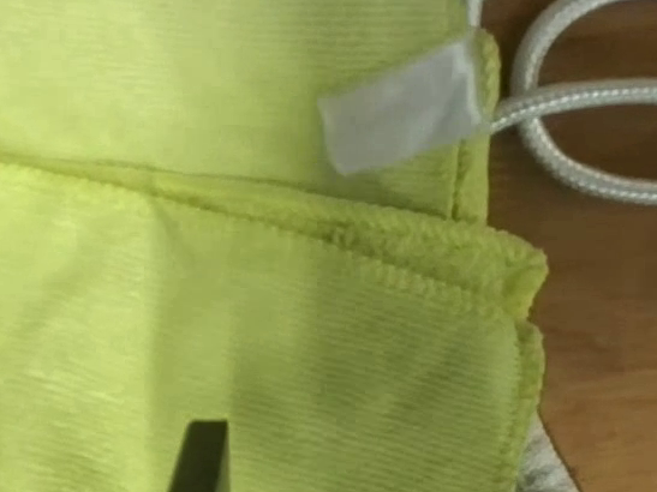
how long the white tag is, in centimeters? Digits only.
Answer: 3.3
How wide does the hand have to open to take the white tag, in centimeters? Digits only.
Answer: 1.8
